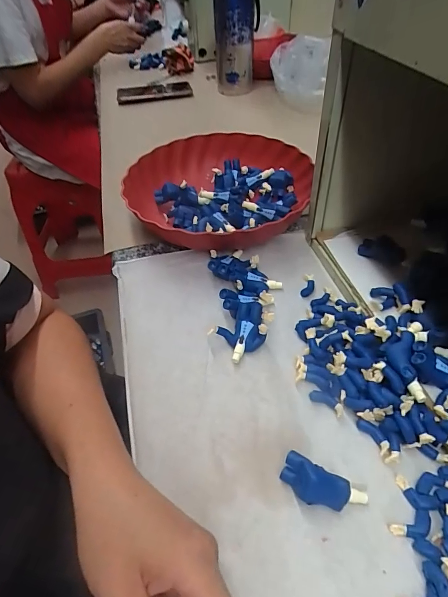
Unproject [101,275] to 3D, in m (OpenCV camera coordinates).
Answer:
(-0.470, -0.086, 1.398)

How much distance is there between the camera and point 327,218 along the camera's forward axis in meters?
0.505

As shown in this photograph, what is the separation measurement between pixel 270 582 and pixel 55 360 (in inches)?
8.74

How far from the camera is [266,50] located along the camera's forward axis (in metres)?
0.890

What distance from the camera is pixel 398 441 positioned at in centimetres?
27.3

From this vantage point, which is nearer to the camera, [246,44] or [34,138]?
[246,44]

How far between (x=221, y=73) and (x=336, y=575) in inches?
35.53

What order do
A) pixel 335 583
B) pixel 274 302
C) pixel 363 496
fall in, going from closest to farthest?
pixel 335 583
pixel 363 496
pixel 274 302

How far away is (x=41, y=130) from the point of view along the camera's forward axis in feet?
3.172

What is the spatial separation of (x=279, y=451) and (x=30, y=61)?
104.2 cm

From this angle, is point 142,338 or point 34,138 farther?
point 34,138

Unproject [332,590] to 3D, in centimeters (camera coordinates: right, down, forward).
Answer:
(6.6, 17.7, 22.1)

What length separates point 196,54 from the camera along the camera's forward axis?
0.999 metres

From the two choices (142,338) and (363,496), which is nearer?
(363,496)

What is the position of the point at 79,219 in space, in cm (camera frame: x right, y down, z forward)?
(-63.9, -35.0, 160.9)

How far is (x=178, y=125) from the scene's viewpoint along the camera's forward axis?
872 mm

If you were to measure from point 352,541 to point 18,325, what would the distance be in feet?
0.941

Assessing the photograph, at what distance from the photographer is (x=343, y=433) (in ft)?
0.939

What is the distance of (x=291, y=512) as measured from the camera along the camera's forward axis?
9.86 inches

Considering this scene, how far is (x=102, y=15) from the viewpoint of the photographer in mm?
1203

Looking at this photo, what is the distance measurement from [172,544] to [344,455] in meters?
0.151

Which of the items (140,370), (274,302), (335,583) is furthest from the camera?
(274,302)

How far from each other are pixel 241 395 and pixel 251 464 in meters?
0.057
